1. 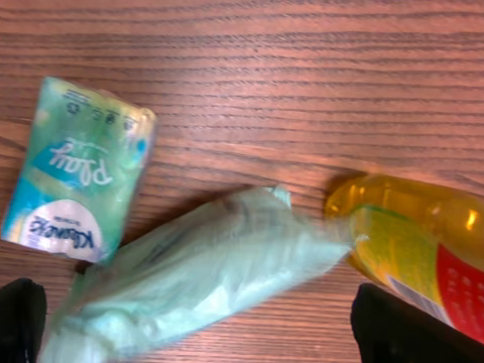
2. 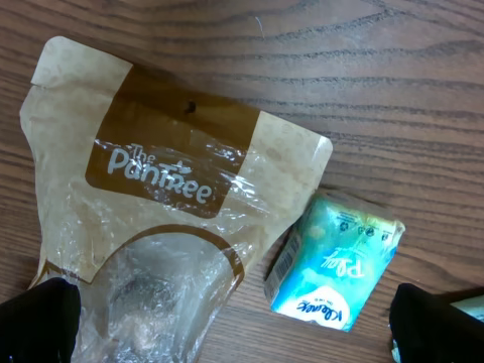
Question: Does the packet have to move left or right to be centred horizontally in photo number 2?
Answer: Left

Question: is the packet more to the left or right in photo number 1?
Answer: Left

